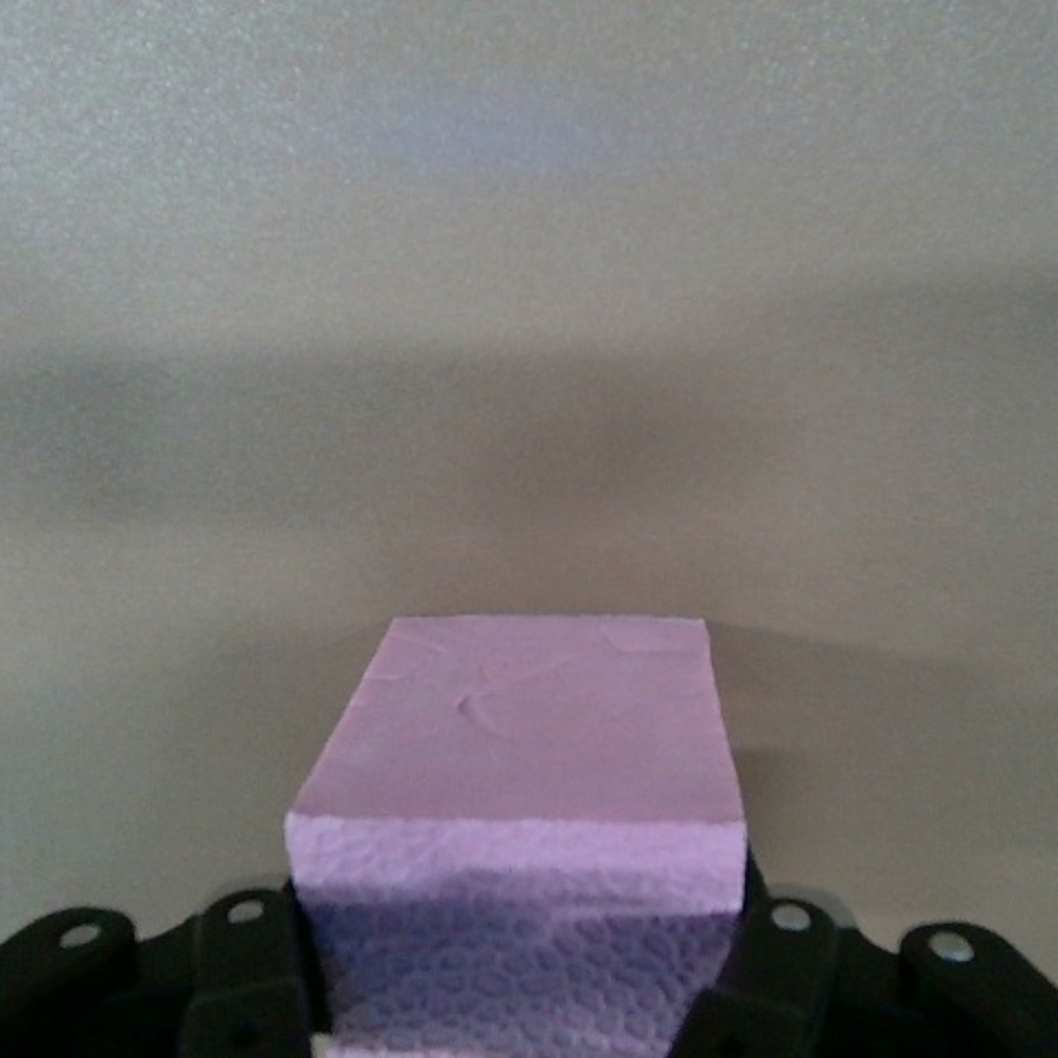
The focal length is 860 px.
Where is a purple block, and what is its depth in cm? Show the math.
Location: (516, 821)
Edges: (287, 837), (743, 837)
Size in the image = 743 − 287 = 456 px
Real size ≈ 6.0 cm
Distance from the camera = focal length × real size ÷ size in the image = 860 × 6.0 ÷ 456 = 11.3 cm
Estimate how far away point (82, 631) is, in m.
0.172
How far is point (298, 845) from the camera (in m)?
0.113
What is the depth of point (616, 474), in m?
0.154
